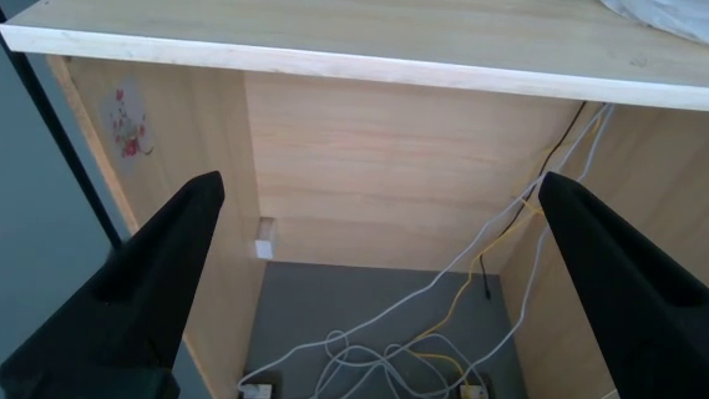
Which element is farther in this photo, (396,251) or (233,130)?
(396,251)

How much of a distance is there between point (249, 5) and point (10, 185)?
1347 mm

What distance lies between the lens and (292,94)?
2.870 feet

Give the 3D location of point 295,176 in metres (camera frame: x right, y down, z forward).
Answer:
(-0.145, -0.056, 1.039)

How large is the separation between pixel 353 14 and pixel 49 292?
126.9 centimetres

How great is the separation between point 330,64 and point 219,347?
0.72m

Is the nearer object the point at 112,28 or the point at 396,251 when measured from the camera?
the point at 112,28

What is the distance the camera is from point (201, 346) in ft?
2.28

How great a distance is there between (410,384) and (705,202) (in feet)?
2.54

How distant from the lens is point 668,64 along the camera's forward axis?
1.000 feet

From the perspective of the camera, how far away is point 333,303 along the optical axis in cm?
122.4

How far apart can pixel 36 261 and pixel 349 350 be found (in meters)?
0.93

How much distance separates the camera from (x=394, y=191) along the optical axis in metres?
1.07

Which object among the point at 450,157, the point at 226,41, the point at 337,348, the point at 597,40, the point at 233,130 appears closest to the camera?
the point at 226,41

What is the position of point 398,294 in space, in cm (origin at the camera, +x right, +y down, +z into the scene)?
(13.5, 29.2, 125.4)

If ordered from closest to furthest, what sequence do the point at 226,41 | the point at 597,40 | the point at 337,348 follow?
1. the point at 226,41
2. the point at 597,40
3. the point at 337,348

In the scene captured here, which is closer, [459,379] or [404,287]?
[459,379]

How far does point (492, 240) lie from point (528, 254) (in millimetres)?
111

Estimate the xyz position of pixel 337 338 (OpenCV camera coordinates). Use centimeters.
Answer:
(-4.7, 39.1, 115.5)

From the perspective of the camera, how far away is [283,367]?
109.7 cm

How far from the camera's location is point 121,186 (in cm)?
39.0

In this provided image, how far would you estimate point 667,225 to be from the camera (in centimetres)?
68.9

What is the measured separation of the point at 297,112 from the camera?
0.91 metres
